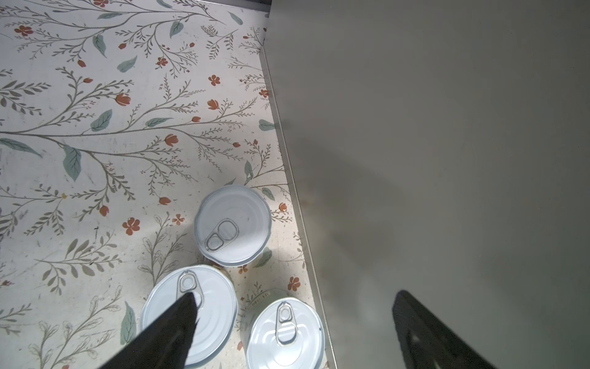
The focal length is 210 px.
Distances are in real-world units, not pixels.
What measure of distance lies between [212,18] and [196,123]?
0.602 feet

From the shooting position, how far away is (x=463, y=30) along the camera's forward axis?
9.2 cm

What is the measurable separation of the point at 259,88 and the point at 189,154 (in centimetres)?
14.7

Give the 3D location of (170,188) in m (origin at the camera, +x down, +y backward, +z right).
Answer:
(0.004, -0.251, -0.150)

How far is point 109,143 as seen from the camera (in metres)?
0.243

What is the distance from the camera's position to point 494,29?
0.083 meters

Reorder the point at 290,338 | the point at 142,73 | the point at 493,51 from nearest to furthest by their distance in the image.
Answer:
1. the point at 493,51
2. the point at 290,338
3. the point at 142,73

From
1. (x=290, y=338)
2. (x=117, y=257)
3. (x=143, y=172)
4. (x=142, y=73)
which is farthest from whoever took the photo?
(x=142, y=73)

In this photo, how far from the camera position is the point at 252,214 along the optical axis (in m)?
0.215

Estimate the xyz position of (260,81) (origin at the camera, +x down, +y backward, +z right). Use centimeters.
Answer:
(-15.5, -33.6, -5.5)

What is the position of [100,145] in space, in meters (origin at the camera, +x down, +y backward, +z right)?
(-0.042, -0.239, -0.225)

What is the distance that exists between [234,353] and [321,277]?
0.122m

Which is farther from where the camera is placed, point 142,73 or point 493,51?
point 142,73

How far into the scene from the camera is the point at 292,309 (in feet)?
0.661

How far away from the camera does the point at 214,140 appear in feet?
0.933

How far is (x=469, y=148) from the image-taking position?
0.317 ft

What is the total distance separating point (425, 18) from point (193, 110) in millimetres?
275

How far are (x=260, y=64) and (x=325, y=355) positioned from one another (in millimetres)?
405

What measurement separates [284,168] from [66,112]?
26.2cm

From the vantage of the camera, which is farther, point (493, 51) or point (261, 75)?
point (261, 75)

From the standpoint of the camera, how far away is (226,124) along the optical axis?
0.973 feet

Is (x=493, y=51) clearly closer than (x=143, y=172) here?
Yes

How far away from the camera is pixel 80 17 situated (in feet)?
0.891
